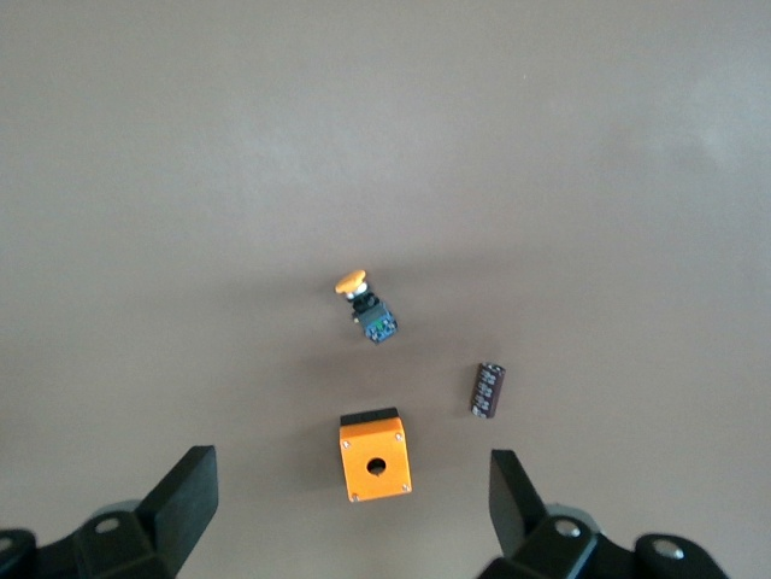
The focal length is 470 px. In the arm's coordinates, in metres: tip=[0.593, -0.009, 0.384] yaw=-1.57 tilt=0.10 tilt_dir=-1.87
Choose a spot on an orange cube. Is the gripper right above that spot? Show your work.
Orange cube: at (375, 456)
Where the gripper would land: (345, 298)
Error right in the image ≈ 0.028 m
Error up in the image ≈ -0.175 m
Image right, in the arm's axes = (cos(yaw), sin(yaw)) = (cos(-1.57), sin(-1.57)) = (0.001, -1.000)
Image up, in the arm's axes = (-sin(yaw), cos(yaw)) = (1.000, 0.001)
Move = error right × image right + error up × image up = 0.028 × (0.001, -1.000) + (-0.175) × (1.000, 0.001) = (-0.175, -0.028) m
Goal = tip + move = (0.593, -0.009) + (-0.175, -0.028) = (0.418, -0.037) m
Distance to move = √((-0.175)² + (-0.028)²) = 0.177 m
Lined up (within 0.02 m)? 0.177 ≥ 0.02, so no
